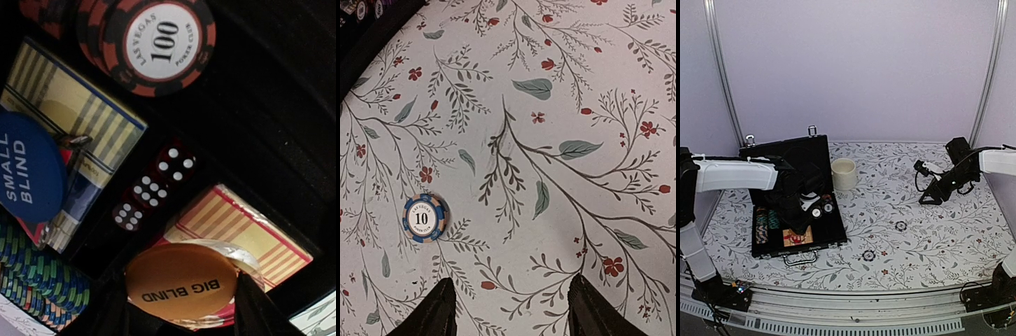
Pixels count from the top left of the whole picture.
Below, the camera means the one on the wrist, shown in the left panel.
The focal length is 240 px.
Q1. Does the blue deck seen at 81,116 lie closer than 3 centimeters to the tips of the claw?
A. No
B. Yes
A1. A

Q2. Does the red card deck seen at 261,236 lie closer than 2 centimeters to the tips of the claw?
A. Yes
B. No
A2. B

